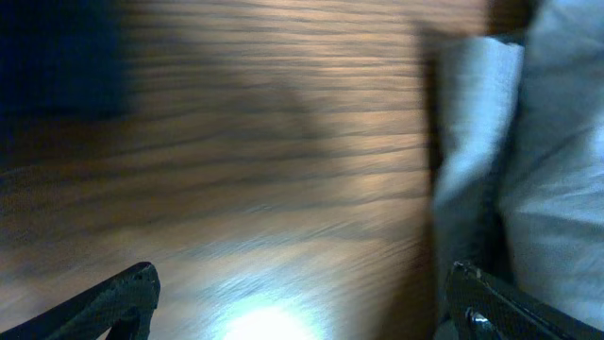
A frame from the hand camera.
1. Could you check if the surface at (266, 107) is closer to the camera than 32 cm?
Yes.
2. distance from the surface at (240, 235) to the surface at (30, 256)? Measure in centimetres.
About 7.4 cm.
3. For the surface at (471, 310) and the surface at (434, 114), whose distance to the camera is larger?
The surface at (434, 114).
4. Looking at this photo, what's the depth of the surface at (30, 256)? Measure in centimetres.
About 10.8 cm.
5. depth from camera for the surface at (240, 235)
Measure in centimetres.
About 13.4 cm.
